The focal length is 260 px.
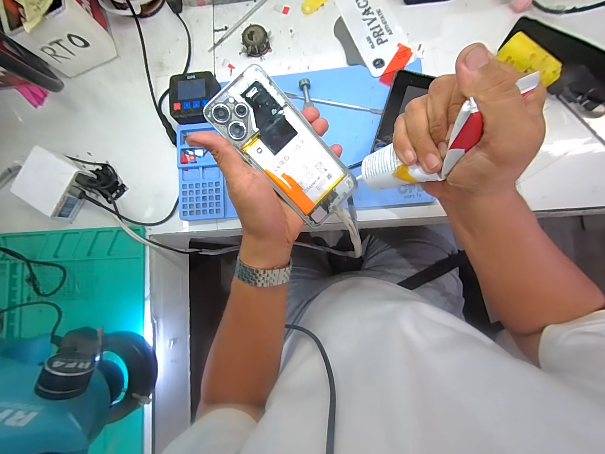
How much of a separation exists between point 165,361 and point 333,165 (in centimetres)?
41.9

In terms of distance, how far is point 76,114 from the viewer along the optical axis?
0.456 m

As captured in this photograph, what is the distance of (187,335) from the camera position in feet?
1.657

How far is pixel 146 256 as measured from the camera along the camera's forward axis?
0.413 m

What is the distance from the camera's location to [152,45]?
442mm

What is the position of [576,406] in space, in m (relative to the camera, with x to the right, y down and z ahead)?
(0.197, 0.128, 0.187)

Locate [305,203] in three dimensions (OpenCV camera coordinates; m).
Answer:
(0.004, -0.026, 0.287)

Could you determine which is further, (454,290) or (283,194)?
(454,290)

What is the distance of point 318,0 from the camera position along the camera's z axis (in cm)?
42.4

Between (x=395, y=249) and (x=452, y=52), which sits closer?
(x=452, y=52)

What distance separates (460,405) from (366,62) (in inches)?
17.23

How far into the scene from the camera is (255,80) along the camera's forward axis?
0.852ft

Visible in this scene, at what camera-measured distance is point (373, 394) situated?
0.743 ft

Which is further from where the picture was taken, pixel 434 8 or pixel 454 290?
pixel 454 290

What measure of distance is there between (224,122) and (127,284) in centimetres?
31.7

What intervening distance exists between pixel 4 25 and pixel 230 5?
319 millimetres

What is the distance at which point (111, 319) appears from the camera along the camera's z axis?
412mm

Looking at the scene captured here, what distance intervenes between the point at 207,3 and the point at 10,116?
0.428 meters

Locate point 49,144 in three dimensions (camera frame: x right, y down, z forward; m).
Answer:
(-0.438, -0.143, 0.451)

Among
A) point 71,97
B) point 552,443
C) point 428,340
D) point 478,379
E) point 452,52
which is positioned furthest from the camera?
point 71,97

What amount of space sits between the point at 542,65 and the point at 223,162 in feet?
1.422

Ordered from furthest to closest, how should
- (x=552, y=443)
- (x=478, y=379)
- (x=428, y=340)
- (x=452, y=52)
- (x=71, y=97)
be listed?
(x=71, y=97) > (x=452, y=52) > (x=428, y=340) > (x=478, y=379) > (x=552, y=443)

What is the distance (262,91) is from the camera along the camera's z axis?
26.3 cm
